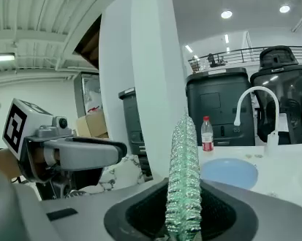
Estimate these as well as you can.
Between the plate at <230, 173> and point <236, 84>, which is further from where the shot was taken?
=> Point <236, 84> sits farther back.
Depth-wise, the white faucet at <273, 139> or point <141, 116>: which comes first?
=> That's the white faucet at <273, 139>.
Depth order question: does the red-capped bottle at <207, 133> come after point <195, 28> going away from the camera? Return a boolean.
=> False
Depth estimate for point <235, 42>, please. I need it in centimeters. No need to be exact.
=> I'd estimate 405 centimeters.
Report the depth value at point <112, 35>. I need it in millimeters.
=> The depth is 1329 millimeters.
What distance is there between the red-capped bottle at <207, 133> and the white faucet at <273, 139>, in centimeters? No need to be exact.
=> Looks like 35 centimeters.
